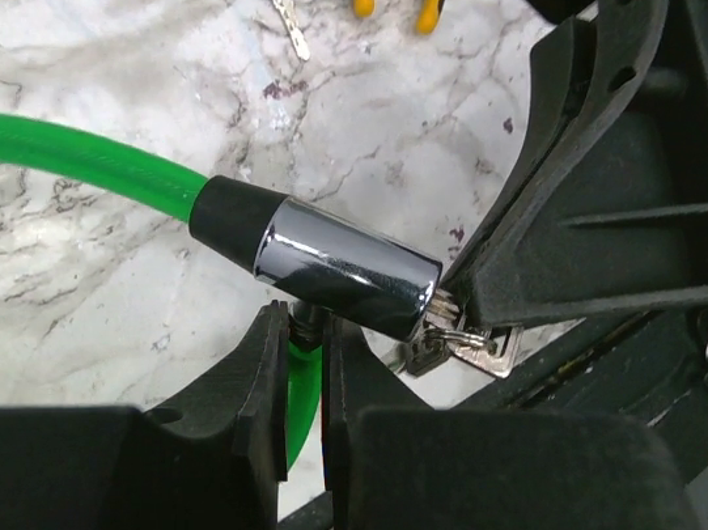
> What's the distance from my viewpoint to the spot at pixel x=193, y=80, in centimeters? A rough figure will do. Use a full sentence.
The camera sees the spot at pixel x=193, y=80 at a depth of 25 centimeters.
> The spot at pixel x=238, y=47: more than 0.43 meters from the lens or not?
No.
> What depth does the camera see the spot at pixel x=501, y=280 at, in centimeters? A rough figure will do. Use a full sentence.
In this image, the depth of the spot at pixel x=501, y=280 is roughly 12 centimeters.
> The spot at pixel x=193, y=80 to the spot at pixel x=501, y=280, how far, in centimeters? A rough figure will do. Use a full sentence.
The straight-line distance between the spot at pixel x=193, y=80 and the spot at pixel x=501, y=280 is 20 centimeters.
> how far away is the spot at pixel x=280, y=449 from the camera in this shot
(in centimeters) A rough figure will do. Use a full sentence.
The camera sees the spot at pixel x=280, y=449 at a depth of 11 centimeters.
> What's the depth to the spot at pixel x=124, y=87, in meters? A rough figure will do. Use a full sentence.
The range from the camera to the spot at pixel x=124, y=87 is 0.24 meters.
